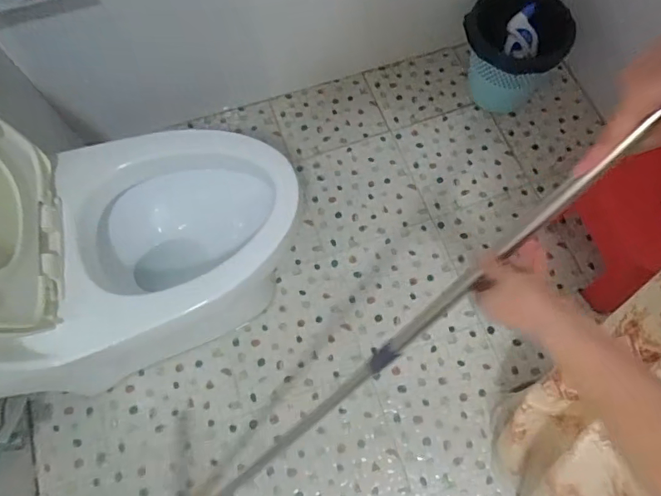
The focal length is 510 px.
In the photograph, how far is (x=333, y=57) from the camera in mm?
1428

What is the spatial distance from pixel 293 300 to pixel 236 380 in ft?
0.736

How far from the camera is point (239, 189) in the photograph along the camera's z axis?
106.8 cm

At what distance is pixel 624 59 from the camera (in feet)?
4.572

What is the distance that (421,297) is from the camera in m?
1.258

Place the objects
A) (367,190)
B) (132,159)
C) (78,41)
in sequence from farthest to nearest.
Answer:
(367,190) > (78,41) > (132,159)

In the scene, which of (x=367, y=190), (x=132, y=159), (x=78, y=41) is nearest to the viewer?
(x=132, y=159)

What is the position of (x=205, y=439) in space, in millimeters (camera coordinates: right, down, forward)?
(-273, 423, 1182)

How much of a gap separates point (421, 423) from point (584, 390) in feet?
2.700

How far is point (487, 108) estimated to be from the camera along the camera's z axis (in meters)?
1.458

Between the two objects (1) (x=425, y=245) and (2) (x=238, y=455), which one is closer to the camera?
(2) (x=238, y=455)

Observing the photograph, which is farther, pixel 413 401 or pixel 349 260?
pixel 349 260

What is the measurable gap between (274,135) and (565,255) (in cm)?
85.6

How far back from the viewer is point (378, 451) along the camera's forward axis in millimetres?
1151

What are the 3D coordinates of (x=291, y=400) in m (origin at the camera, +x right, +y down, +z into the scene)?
(-0.086, 0.347, 1.199)

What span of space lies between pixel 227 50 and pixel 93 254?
589 mm

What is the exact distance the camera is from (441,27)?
4.685 feet

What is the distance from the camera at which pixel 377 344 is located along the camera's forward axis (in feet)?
4.035

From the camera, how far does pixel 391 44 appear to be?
1.443 m

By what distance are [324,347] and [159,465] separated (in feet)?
1.428

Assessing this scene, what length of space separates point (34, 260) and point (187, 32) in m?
0.631

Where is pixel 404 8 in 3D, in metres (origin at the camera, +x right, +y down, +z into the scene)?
(0.200, -0.645, 1.315)
